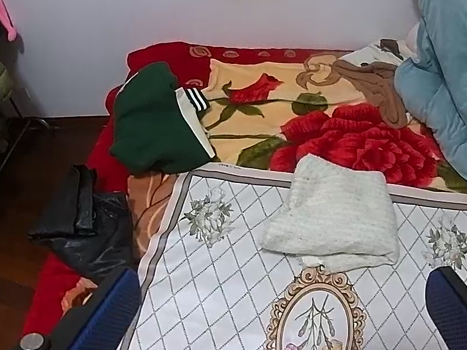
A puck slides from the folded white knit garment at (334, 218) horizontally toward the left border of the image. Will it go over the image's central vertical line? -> yes
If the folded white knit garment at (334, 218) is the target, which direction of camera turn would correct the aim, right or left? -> right
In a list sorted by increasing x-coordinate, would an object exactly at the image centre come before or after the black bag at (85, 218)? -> after
